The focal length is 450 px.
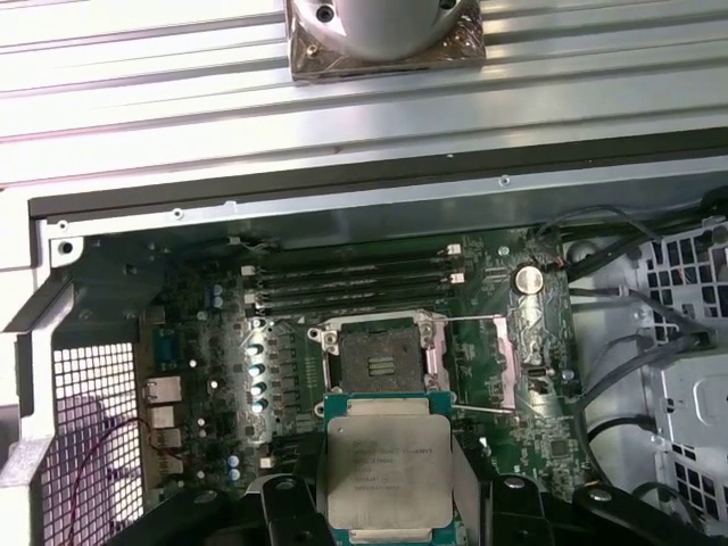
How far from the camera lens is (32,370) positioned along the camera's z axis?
0.203 metres

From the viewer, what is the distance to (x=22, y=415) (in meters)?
0.200

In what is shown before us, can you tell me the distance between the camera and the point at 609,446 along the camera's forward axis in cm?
33.4

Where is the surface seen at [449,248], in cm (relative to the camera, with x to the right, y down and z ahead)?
(6.2, -2.1, 31.8)

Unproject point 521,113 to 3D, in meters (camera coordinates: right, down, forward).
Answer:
(0.130, -0.134, 0.365)

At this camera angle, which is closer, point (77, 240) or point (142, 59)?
point (77, 240)

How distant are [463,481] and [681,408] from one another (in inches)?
7.09

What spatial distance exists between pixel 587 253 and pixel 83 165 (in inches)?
16.21

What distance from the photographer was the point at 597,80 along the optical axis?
14.27 inches

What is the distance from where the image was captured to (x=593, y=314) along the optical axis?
344 mm

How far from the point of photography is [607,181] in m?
0.187

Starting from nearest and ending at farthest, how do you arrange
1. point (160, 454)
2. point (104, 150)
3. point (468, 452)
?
point (468, 452) → point (160, 454) → point (104, 150)

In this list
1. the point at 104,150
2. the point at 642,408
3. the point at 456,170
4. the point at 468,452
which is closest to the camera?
the point at 468,452

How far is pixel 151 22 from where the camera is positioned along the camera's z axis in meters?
0.378

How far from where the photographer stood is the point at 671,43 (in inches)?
14.16

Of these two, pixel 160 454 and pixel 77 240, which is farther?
pixel 160 454

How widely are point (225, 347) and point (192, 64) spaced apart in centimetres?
23.8

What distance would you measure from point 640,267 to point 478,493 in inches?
11.72

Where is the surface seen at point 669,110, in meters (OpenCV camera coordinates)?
(0.245, -0.133, 0.355)

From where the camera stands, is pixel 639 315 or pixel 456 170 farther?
pixel 639 315

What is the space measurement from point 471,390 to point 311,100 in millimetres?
263

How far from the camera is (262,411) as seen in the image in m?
0.327

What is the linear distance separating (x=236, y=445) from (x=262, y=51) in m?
0.315
